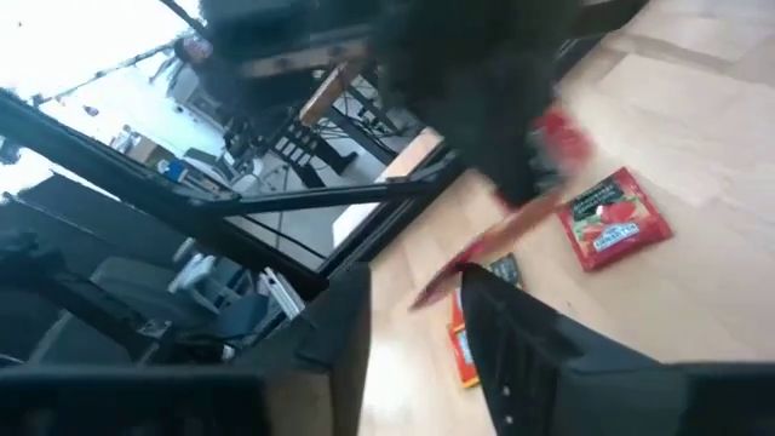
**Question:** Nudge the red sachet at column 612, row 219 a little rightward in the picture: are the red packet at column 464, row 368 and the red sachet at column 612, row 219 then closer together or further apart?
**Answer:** further apart

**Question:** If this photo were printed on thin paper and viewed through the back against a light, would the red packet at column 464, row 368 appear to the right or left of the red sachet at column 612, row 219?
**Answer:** right

